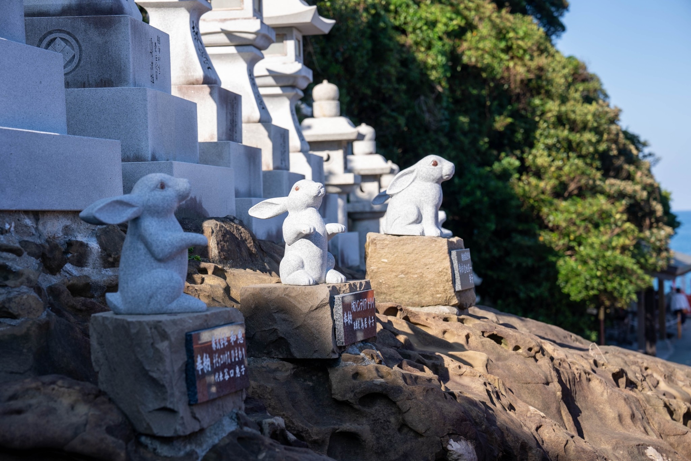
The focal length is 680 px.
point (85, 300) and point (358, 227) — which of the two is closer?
point (85, 300)

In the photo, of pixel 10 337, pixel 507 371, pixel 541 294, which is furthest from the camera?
pixel 541 294

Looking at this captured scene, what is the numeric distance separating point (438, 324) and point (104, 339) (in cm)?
333

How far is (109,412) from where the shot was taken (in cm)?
279

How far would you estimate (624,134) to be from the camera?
14.6 meters

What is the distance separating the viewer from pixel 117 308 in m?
2.99

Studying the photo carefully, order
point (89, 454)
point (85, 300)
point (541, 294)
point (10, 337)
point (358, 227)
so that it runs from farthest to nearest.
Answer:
point (541, 294) > point (358, 227) > point (85, 300) > point (10, 337) > point (89, 454)

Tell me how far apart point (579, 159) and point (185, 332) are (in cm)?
1086

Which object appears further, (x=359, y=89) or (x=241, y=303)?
(x=359, y=89)

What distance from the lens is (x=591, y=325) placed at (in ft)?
42.5

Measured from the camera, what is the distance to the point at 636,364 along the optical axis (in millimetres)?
6926

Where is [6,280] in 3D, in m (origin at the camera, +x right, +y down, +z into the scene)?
(-1.66, 0.25, 3.32)

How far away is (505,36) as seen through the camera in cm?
1319

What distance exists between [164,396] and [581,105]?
11558mm

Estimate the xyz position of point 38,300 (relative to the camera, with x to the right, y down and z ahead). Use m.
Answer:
(-1.51, 0.35, 3.33)

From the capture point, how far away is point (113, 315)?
298 cm

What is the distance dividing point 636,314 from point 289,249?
1285 cm

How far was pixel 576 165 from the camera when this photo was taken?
12.1 meters

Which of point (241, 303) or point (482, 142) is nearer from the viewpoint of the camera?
point (241, 303)

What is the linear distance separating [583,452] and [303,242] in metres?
2.27

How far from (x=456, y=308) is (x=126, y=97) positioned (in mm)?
3298

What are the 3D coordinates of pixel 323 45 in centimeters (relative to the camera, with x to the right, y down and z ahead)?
(-35, -300, 1100)

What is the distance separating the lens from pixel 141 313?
2.97m
